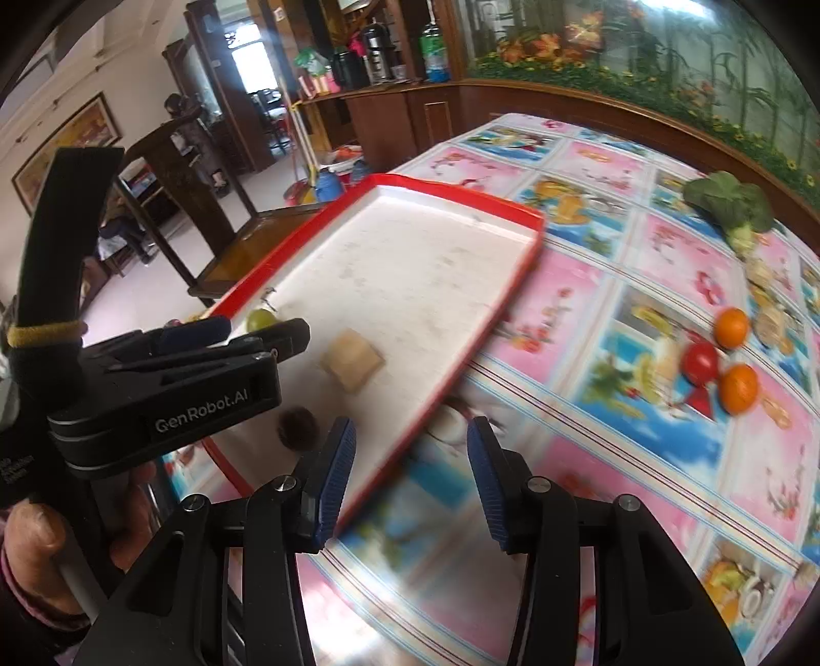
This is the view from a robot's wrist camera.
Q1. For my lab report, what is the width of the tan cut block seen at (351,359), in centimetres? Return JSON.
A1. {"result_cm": 3.3}

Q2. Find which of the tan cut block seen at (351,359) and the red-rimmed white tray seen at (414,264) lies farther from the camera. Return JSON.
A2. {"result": "red-rimmed white tray"}

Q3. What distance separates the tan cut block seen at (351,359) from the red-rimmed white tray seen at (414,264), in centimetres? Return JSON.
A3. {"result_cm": 10.9}

